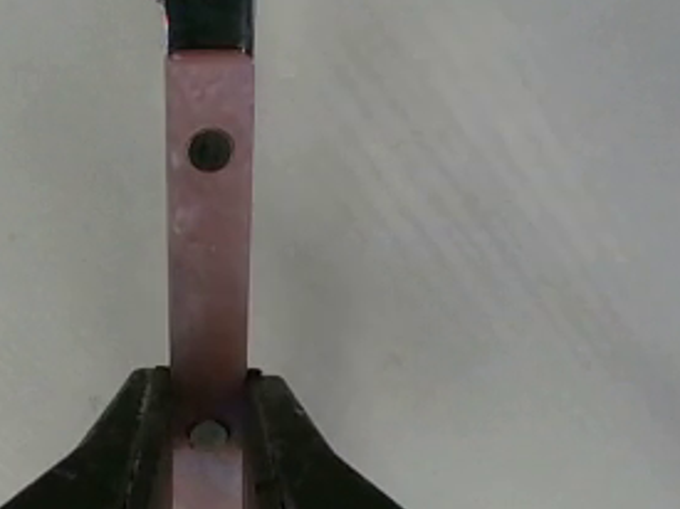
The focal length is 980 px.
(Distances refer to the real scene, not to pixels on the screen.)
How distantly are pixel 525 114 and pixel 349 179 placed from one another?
33mm

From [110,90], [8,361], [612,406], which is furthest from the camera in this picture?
[612,406]

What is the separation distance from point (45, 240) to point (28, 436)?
0.045m

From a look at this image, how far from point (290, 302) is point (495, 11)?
6.6 centimetres

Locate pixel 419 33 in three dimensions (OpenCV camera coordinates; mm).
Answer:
(13, -39, 173)

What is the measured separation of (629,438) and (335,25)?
110mm

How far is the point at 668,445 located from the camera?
21.9cm

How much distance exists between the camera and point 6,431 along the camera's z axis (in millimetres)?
197

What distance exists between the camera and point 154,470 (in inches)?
4.10

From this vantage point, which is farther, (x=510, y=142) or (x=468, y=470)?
(x=468, y=470)

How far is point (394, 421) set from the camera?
207 mm

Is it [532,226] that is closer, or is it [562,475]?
[532,226]

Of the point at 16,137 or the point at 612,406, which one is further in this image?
the point at 612,406

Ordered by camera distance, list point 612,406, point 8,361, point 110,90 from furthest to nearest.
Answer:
point 612,406 > point 8,361 > point 110,90

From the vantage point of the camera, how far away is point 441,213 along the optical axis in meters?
0.189

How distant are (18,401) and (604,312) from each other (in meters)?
0.120

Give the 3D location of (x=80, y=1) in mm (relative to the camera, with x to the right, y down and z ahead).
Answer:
(-44, -43, 163)

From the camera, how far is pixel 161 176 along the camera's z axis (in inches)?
7.01

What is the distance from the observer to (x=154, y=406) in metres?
0.123

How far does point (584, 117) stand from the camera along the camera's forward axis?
184 mm

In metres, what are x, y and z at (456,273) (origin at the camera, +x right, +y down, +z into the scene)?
(0.022, 0.004, 0.194)

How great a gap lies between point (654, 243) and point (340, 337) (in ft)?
0.207

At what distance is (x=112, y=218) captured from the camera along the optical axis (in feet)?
0.591
